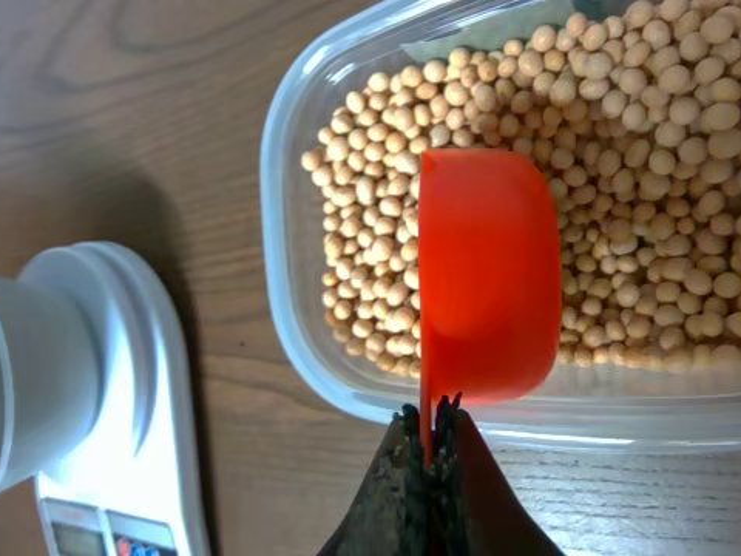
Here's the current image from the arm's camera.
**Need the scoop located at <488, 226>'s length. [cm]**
6.0 cm

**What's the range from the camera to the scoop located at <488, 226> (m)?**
0.110 m

